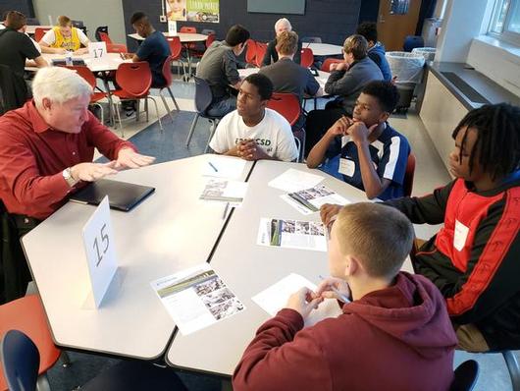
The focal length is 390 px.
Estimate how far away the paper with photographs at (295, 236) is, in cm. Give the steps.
Edge pixels: (258, 230), (326, 237)
Physical span ≈ 27.9 cm
Apparent span = √((326 - 258)² + (237 - 230)²) = 68 px
Depth = focal length · physical span / apparent span = 390 · 27.9 / 68 = 160.0 cm
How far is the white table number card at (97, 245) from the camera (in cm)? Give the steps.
Edge pixels: (97, 206), (100, 305)
Physical span ≈ 30.2 cm
Apparent span = √((100 - 97)² + (305 - 206)²) = 99 px
Depth = focal length · physical span / apparent span = 390 · 30.2 / 99 = 119.0 cm
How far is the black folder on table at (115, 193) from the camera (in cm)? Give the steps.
Edge pixels: (70, 199), (154, 188)
Physical span ≈ 39.7 cm
Apparent span = √((154 - 70)² + (199 - 188)²) = 85 px
Depth = focal length · physical span / apparent span = 390 · 39.7 / 85 = 182.2 cm
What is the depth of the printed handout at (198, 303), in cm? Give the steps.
Edge pixels: (166, 311), (226, 284)
Physical span ≈ 20.5 cm
Apparent span = √((226 - 166)² + (311 - 284)²) = 66 px
Depth = focal length · physical span / apparent span = 390 · 20.5 / 66 = 121.1 cm
